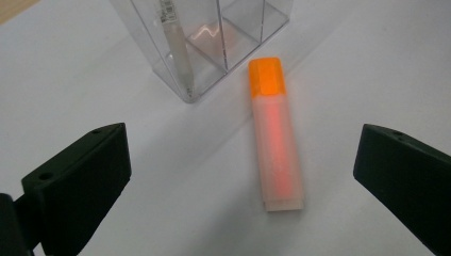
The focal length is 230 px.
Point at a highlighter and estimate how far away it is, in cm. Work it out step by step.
Location: (276, 144)
Edge pixels: (266, 58), (284, 209)
Span in pixels = sqrt((284 - 266)^2 + (209 - 58)^2) = 152 px
Actual span: about 11.3 cm
Distance = focal length * actual span / span in pixels = 230 * 11.3 / 152 = 17.1 cm
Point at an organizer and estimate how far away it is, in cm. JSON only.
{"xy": [213, 36], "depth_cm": 15.2}
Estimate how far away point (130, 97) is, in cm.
20.0
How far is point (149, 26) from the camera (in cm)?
11.7
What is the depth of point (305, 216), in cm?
15.3
